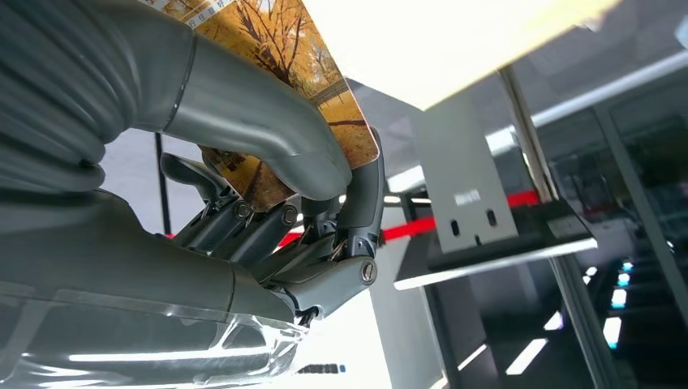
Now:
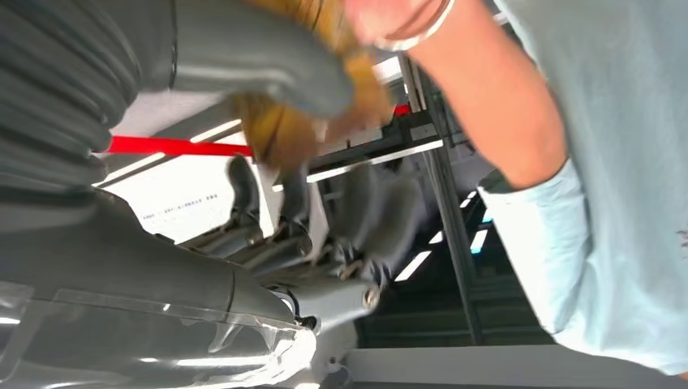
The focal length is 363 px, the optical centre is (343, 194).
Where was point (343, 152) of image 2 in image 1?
[471, 251]
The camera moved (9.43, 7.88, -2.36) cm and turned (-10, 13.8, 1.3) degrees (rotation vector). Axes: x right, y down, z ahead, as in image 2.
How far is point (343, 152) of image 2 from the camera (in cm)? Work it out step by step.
In image 1: (471, 251)
Lens distortion: small
Corrected for the turn = (471, 251) rotated by (10, -13.8, -1.3) degrees = (378, 184)
Parallax in x = 378 - 343 = 35 px
Pixels from centre = 378 - 343 = 35 px
Depth = (focal length * move right - pixels from centre * move ahead) / parallax = (363 * 9.43 - 35 * (-2.36)) / 35 = (3423.09 - (-82.6)) / 35 = 3505.69 / 35 = 100.2 cm
